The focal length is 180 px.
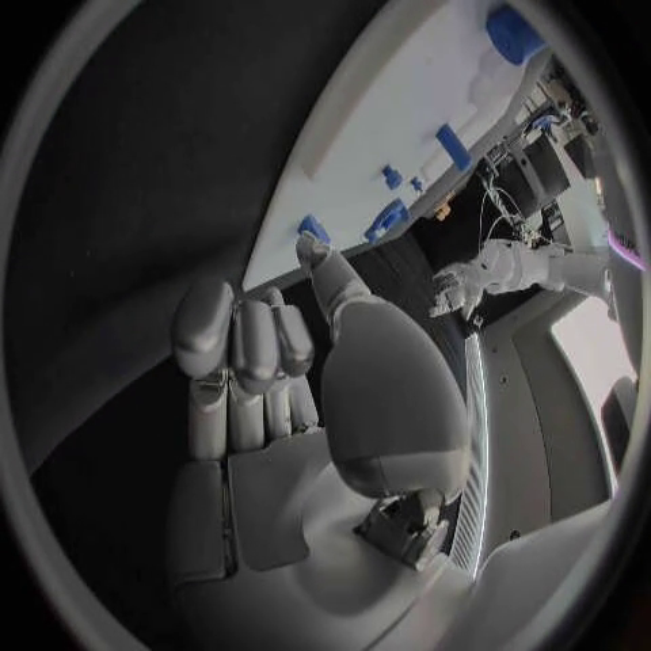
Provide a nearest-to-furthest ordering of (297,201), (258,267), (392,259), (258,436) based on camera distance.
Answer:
(258,436), (297,201), (258,267), (392,259)

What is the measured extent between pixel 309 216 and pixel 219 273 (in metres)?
0.083

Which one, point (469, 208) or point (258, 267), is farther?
point (469, 208)

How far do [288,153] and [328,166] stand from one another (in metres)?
0.025

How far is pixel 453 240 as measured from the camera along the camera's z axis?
2131 millimetres

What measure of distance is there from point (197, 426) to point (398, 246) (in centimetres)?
200.9

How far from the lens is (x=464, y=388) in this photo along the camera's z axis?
1731 millimetres

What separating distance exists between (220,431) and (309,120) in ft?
0.437

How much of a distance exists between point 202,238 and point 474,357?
10.190 ft

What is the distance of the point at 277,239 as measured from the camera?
0.460 feet

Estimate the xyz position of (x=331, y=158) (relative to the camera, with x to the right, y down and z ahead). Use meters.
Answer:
(0.006, -0.070, 0.081)

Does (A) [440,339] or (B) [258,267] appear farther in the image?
(A) [440,339]

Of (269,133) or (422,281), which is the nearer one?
(269,133)

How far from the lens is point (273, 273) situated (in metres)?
0.190

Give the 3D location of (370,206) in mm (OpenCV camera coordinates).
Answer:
(65, -122, 214)

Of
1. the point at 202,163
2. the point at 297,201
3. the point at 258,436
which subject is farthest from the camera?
the point at 297,201

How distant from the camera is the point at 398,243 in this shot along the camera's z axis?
1.771 metres

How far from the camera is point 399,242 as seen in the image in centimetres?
181.5

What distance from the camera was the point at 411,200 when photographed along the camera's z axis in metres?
0.323

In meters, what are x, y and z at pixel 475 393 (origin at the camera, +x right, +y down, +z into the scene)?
(1.880, 0.677, 1.688)

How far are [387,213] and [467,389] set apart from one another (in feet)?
8.051

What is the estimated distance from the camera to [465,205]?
6.037 feet

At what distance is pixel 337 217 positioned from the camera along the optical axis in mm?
180
